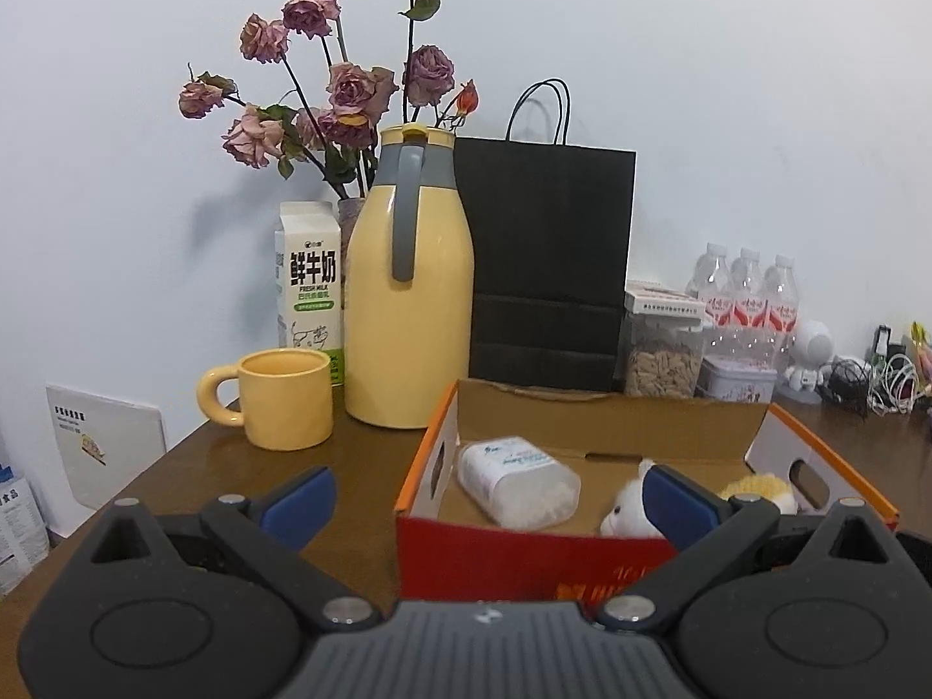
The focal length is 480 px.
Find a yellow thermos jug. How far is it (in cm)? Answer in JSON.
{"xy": [409, 287], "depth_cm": 45.5}
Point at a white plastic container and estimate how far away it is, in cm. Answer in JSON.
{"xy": [518, 480], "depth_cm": 33.6}
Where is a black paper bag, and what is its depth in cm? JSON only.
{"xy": [548, 260], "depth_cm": 59.2}
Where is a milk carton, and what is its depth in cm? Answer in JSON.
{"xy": [309, 293], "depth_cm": 55.1}
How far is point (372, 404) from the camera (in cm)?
48.8
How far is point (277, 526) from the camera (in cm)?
10.3
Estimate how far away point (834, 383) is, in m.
0.67
